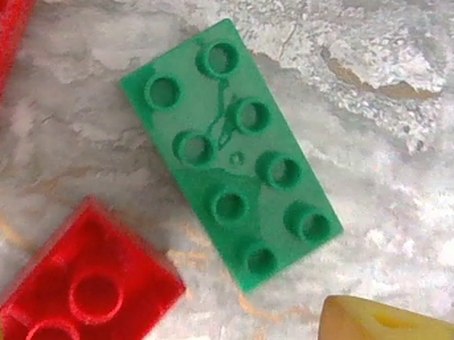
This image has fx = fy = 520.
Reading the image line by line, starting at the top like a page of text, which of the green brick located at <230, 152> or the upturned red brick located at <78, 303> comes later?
The upturned red brick.
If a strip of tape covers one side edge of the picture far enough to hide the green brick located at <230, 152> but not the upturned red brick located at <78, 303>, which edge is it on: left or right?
Right.
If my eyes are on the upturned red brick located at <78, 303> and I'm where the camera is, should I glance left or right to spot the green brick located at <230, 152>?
Right.
